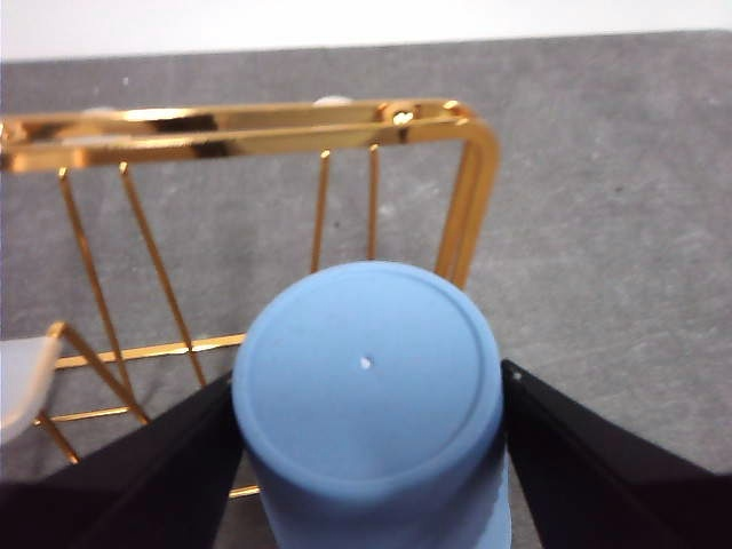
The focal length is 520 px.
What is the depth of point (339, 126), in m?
0.125
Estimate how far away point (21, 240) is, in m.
0.337
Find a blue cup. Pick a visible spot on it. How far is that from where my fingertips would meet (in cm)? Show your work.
Where the fingertips would meet: pixel (374, 380), depth ≈ 13.3 cm
Blue cup: pixel (367, 382), depth ≈ 10.0 cm
Forward = object depth - fingertip depth = 10.0 - 13.3 = -3.3 cm
Right of the fingertips ≈ -0.1 cm
Down from the fingertips ≈ -0.6 cm
Straight-line distance = sqrt(forward^2 + right^2 + down^2) = sqrt((-3.3)^2 + (-0.1)^2 + (-0.6)^2) = 3.4 cm
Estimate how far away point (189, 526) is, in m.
0.097
